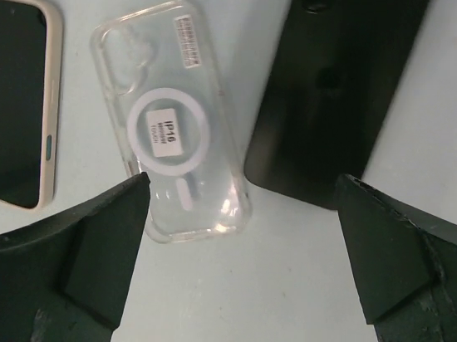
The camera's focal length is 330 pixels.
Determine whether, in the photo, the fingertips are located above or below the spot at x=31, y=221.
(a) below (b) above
b

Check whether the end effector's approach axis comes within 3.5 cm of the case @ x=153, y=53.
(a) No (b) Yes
a

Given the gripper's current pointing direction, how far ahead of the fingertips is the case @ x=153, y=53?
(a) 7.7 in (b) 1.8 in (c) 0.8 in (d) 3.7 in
d

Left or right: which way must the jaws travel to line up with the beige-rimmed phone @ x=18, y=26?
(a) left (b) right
a

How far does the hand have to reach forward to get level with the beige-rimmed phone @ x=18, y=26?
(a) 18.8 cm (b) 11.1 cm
b

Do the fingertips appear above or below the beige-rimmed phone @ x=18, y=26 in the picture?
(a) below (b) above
a

